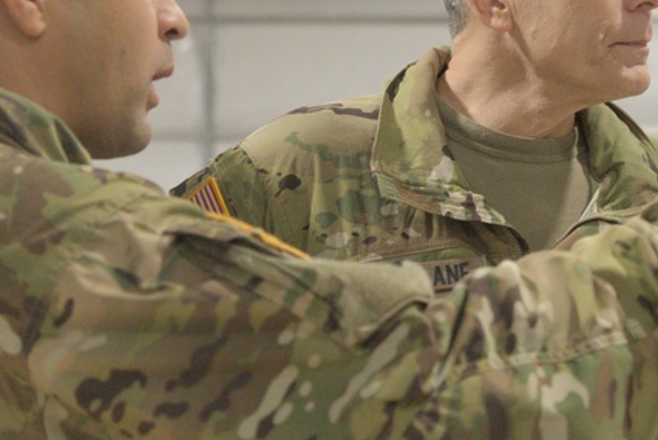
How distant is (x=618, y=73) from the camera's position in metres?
2.24

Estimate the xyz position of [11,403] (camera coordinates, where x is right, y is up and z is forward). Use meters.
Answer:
(-0.24, -0.14, 1.28)

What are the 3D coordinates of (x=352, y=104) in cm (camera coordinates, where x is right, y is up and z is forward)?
(3, 16, 229)

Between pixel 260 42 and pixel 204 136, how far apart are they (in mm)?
590

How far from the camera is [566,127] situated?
2.30m

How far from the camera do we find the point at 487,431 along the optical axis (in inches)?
48.1

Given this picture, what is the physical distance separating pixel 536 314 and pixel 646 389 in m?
0.11

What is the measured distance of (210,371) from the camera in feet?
4.03

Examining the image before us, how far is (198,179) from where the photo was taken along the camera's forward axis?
2.21 metres

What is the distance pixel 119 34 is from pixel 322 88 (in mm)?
7216

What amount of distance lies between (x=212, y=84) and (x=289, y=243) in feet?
21.8

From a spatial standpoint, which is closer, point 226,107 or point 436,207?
point 436,207

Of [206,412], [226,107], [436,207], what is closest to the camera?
[206,412]

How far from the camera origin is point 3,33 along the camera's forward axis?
58.9 inches

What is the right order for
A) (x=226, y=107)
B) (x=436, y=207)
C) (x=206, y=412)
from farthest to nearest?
(x=226, y=107), (x=436, y=207), (x=206, y=412)

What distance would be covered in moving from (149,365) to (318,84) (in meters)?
7.58

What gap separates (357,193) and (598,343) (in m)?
0.93

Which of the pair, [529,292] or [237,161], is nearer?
[529,292]

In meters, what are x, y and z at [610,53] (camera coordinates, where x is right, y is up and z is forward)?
(0.38, 0.23, 2.24)

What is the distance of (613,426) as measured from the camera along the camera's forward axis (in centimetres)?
126

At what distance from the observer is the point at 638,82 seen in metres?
2.22

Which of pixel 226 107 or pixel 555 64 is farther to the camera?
pixel 226 107

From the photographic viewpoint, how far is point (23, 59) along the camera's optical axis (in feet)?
4.92
